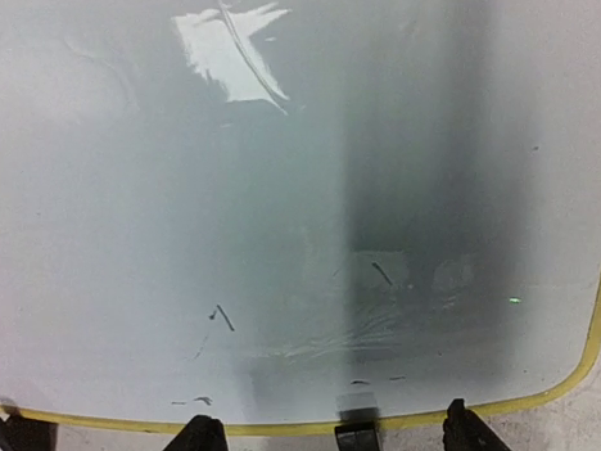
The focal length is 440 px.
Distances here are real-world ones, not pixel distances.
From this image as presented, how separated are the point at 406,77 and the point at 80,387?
150mm

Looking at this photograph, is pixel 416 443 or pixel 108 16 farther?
pixel 416 443

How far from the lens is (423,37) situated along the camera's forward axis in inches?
3.22

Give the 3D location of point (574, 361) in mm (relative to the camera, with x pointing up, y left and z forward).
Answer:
(-44, -86, 116)

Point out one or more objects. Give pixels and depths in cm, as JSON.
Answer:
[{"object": "small yellow-rimmed white whiteboard", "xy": [315, 136], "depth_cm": 9.4}]

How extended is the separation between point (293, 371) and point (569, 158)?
0.314 feet

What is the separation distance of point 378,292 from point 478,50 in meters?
0.063

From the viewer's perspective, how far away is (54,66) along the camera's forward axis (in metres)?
0.087

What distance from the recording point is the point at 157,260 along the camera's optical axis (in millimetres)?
112

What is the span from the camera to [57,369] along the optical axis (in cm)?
14.1

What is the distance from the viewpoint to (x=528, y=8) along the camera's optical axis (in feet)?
0.249

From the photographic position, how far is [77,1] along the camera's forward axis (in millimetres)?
80

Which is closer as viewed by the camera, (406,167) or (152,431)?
(406,167)

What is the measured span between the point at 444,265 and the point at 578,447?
0.113 m

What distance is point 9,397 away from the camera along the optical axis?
157 mm

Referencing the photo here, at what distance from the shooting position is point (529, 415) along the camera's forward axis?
0.488 feet

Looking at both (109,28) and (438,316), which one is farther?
(438,316)

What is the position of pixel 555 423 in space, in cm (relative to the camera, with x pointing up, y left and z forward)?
(-8.0, -10.0, 14.4)
